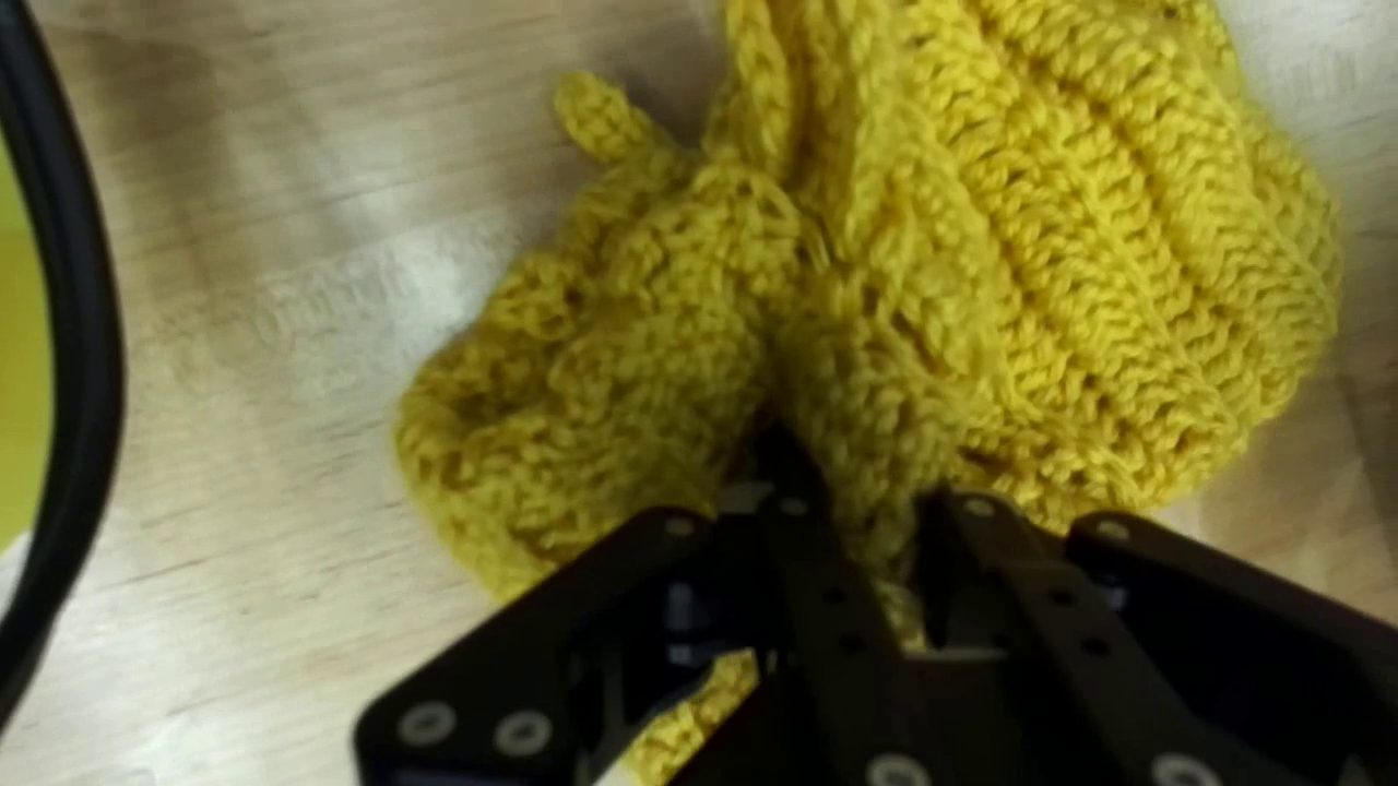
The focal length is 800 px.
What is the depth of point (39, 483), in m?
0.158
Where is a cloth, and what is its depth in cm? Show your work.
Pixel: (1102, 261)
Edges: (470, 323), (1337, 323)
Size in the image = 1337 - 470 = 867 px
Actual size ≈ 18.1 cm
Depth = focal length * actual size / size in the image = 800 * 18.1 / 867 = 16.7 cm
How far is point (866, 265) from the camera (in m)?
0.139
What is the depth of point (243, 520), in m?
0.167
